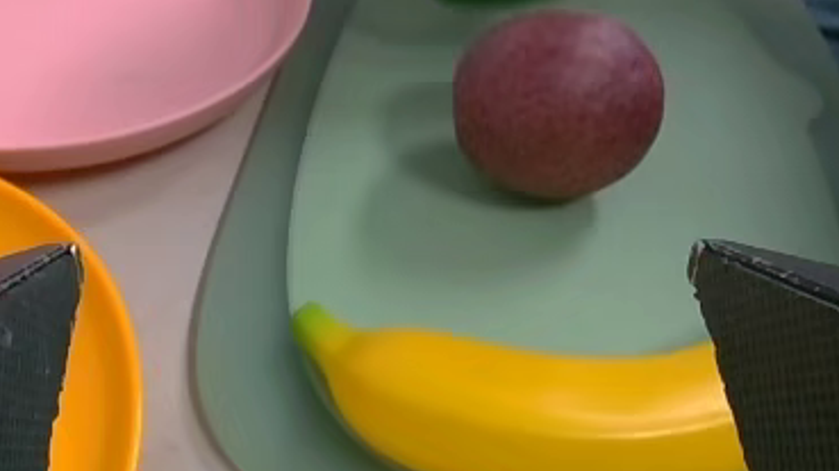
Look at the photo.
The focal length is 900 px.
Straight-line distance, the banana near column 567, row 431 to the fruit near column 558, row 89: 0.101 metres.
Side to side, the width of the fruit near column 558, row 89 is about 0.060 metres.
